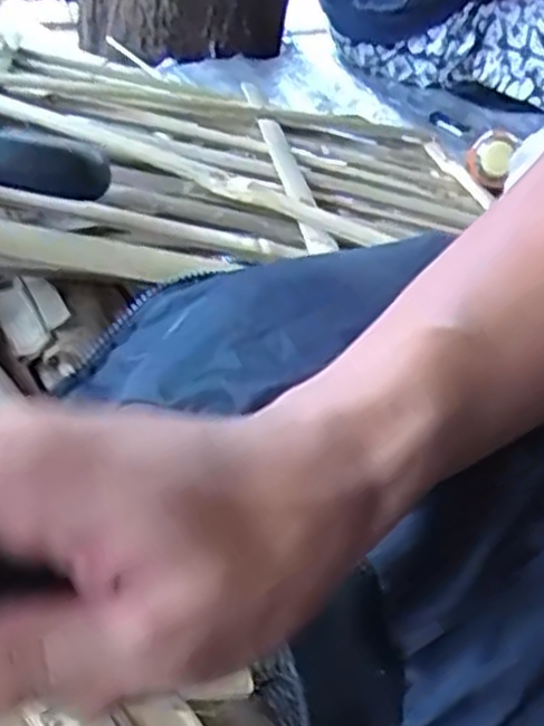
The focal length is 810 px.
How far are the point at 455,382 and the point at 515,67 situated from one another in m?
1.101

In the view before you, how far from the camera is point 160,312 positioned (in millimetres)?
414

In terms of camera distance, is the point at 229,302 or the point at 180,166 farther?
the point at 180,166

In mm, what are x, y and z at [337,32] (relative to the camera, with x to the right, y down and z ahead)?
(101, -492, 1303)

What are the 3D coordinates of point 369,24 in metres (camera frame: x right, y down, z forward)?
(0.142, -0.484, 1.247)

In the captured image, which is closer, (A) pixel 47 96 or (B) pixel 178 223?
(B) pixel 178 223

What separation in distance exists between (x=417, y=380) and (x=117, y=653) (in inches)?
4.46

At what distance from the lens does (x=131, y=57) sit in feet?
4.054

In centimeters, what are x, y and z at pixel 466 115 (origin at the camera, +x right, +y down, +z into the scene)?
(27.3, -34.1, 118.5)

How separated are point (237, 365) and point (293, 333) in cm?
2.7

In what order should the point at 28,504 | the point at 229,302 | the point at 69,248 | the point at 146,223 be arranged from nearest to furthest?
the point at 28,504 → the point at 229,302 → the point at 69,248 → the point at 146,223

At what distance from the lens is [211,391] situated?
334mm

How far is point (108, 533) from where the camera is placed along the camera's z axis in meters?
0.165

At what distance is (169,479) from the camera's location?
174 mm

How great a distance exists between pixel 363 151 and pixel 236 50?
465 millimetres

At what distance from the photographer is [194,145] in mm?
701

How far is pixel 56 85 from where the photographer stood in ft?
2.355

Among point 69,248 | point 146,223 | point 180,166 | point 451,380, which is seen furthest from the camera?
point 180,166

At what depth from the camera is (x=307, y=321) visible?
34.6 centimetres

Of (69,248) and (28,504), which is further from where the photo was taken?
(69,248)

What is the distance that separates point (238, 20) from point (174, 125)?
56.7 centimetres

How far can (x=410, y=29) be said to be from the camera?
1229 millimetres

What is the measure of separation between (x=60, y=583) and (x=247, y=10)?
118.8cm
